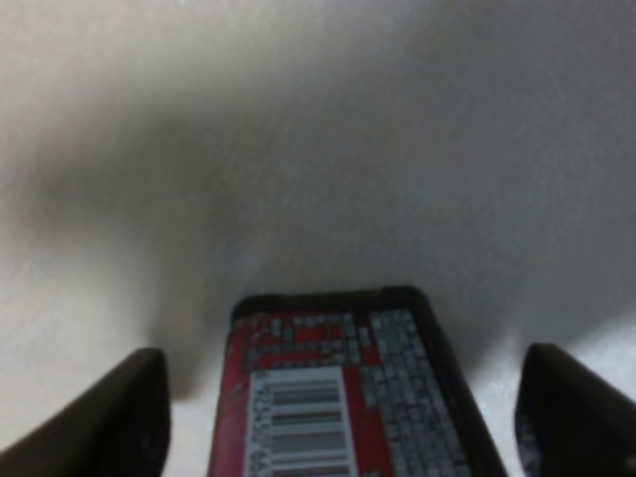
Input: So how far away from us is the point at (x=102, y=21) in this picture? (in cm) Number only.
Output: 10
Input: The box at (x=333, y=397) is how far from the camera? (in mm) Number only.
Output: 99
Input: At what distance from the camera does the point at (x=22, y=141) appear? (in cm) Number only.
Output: 11
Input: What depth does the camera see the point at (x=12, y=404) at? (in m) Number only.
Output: 0.13
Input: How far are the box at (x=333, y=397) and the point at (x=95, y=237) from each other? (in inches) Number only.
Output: 2
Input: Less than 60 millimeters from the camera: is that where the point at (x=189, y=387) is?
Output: No
